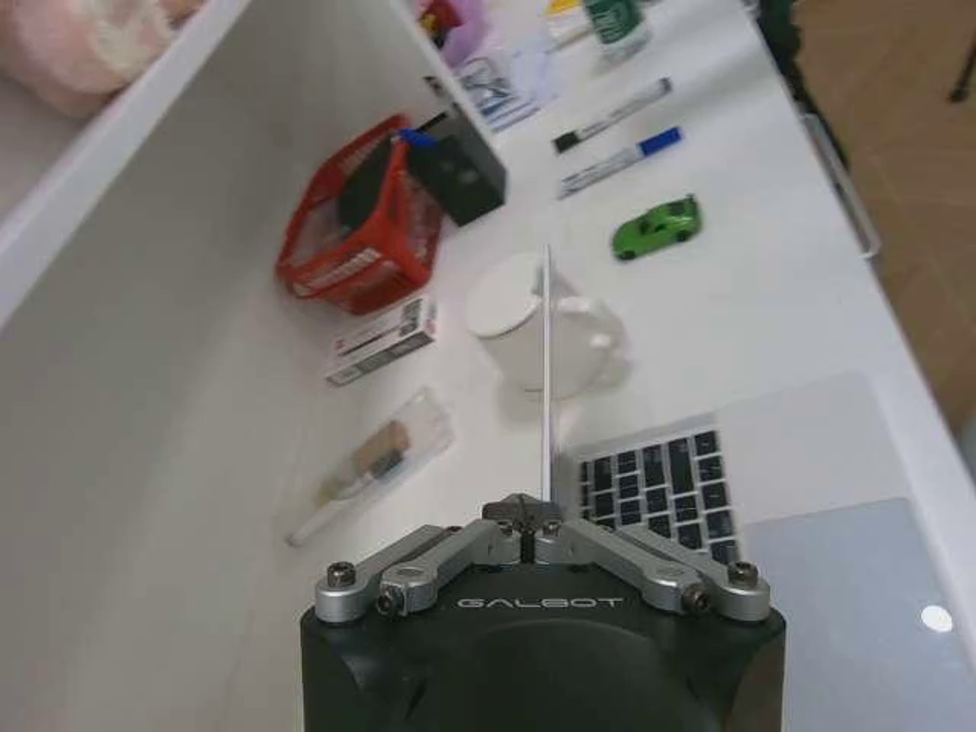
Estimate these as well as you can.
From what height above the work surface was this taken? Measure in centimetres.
Roughly 35.9 cm
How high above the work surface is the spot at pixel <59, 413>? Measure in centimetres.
Roughly 23.7 cm
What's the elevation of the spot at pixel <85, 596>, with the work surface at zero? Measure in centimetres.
Roughly 15.6 cm
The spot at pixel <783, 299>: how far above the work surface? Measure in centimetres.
Roughly 0.0 cm
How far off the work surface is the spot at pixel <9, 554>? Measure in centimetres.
Roughly 21.5 cm
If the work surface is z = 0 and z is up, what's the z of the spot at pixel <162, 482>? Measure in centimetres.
Roughly 13.7 cm
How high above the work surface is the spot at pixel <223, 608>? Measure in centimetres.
Roughly 3.8 cm
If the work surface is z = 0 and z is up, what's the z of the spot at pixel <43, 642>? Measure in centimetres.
Roughly 16.7 cm
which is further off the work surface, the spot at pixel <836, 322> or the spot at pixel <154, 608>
The spot at pixel <154, 608>
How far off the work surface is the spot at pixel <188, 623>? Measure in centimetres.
Roughly 6.7 cm
